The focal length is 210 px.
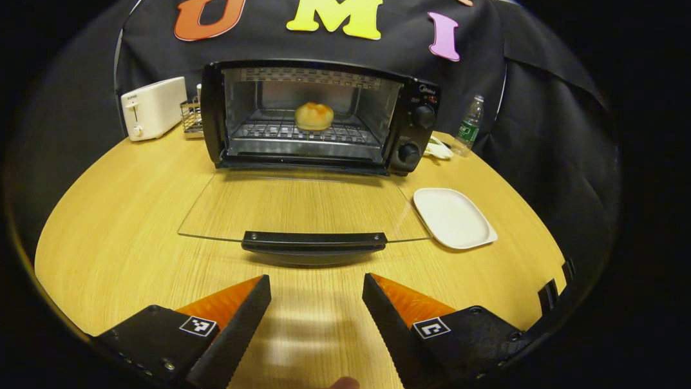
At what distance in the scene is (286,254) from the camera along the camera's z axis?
0.543ft

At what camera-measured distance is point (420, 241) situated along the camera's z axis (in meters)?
0.237

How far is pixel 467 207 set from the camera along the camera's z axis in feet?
0.988

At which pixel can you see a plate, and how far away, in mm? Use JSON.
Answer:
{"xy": [453, 216], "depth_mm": 280}

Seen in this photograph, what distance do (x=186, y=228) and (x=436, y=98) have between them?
369mm

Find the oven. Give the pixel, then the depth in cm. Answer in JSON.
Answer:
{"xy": [407, 127], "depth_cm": 26.4}

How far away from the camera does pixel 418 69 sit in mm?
585

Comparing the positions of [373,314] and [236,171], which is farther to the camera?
[236,171]

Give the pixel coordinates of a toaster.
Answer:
(152, 107)

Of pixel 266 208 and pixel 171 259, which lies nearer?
pixel 171 259

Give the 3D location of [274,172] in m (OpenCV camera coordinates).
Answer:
(-0.106, -0.038, 0.294)

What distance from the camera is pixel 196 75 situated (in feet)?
1.406

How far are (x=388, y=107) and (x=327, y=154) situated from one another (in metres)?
0.121

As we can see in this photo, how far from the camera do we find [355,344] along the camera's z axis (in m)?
0.129

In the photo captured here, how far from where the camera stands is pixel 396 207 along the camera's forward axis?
27.8 centimetres

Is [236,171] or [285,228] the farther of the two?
[236,171]

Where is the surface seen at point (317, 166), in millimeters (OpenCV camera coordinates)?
(-39, -46, 292)

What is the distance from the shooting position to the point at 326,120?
31.1 centimetres

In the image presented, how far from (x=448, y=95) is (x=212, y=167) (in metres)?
0.858

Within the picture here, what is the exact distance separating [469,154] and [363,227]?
49.6 centimetres

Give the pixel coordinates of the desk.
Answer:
[125,239]
